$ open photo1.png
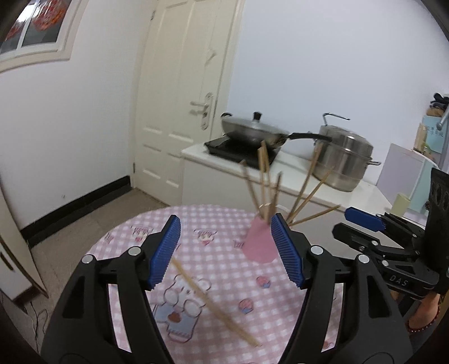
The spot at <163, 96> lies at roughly 1212 millimeters from the camera.
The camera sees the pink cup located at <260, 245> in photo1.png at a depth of 315 millimeters.
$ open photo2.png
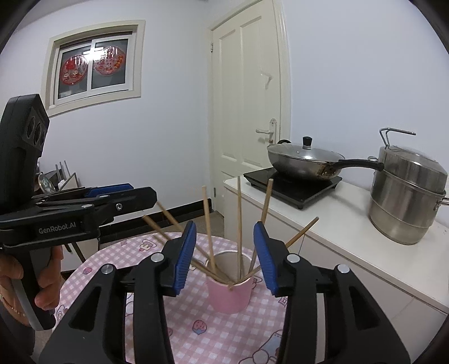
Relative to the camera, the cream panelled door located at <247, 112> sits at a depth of 1205 millimeters.
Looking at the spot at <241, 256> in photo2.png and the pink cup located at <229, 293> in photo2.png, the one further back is the spot at <241, 256> in photo2.png.
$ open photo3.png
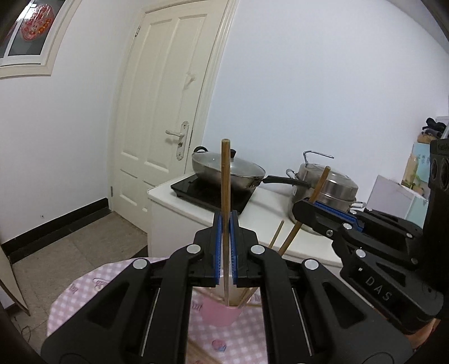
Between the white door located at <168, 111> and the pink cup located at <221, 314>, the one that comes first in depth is the pink cup.
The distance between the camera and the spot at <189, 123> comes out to 1031 millimeters.
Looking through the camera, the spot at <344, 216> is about 110 millimeters away.
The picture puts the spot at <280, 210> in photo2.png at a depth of 492 millimeters.
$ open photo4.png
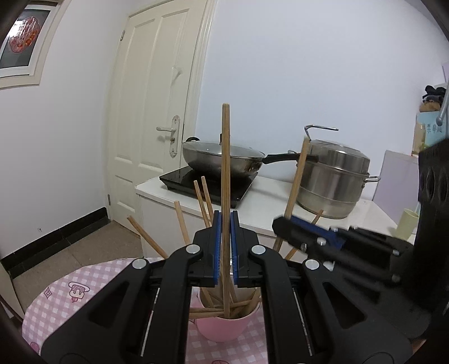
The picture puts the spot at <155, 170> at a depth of 1108 millimeters.
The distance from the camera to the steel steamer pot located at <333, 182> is 465 millimeters.
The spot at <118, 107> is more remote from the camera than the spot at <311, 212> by 593 millimeters.
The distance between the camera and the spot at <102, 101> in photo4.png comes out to 1161 millimeters.
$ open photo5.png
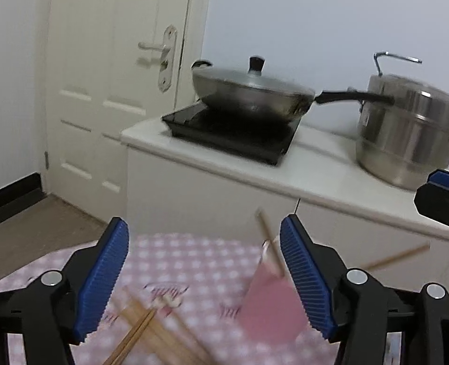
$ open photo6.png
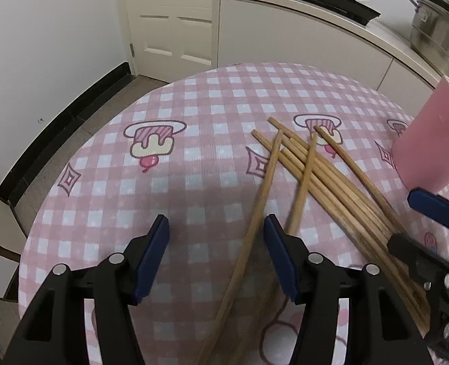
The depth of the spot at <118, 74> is 1255 millimeters.
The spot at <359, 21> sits 257 millimeters from the camera.
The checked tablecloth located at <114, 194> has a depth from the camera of 132 millimeters.
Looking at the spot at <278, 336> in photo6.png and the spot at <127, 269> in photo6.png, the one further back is the spot at <278, 336> in photo6.png.
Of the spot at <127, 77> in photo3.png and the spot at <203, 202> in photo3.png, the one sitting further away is the spot at <127, 77> in photo3.png.
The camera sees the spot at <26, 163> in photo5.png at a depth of 1444 millimeters.
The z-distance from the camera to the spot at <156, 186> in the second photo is 1636 millimeters.
